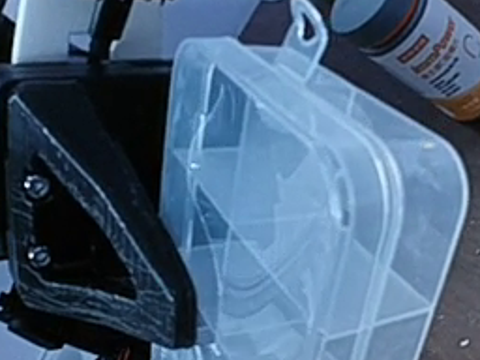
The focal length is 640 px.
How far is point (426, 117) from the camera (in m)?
0.428
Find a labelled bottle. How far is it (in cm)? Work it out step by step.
Pixel: (402, 25)
Edge pixels: (397, 78), (449, 5)
Apparent span = √((449 - 397)² + (78 - 5)²) = 90 px
True span ≈ 5.0 cm
Depth = focal length · true span / apparent span = 640 · 5.0 / 90 = 35.6 cm
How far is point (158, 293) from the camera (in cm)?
12.3
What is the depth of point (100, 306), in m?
0.142
